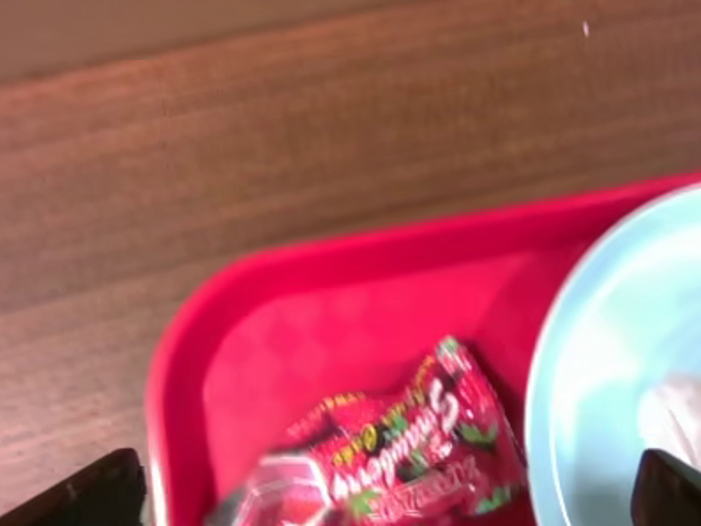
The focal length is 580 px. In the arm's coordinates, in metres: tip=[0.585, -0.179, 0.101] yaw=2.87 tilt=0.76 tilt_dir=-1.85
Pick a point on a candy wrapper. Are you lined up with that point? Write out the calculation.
Candy wrapper: at (366, 470)
Going straight down, the gripper lands at: (387, 469)
Gap right in the picture ≈ -0.007 m
Gap up in the picture ≈ -0.001 m
Picture right, in the arm's axes = (cos(yaw), sin(yaw)) = (cos(2.87), sin(2.87)) = (-0.963, 0.268)
Picture up, in the arm's axes = (-sin(yaw), cos(yaw)) = (-0.268, -0.963)
Move = gap right × picture right + gap up × picture up = -0.007 × (-0.963, 0.268) + (-0.001) × (-0.268, -0.963) = (0.007, -0.001) m
New position = tip + move = (0.585, -0.179) + (0.007, -0.001) = (0.592, -0.180) m
Length of the move = √(0.007² + (-0.001)²) = 0.007 m
Lined up (within 0.02 m)? 0.007 < 0.02, so yes
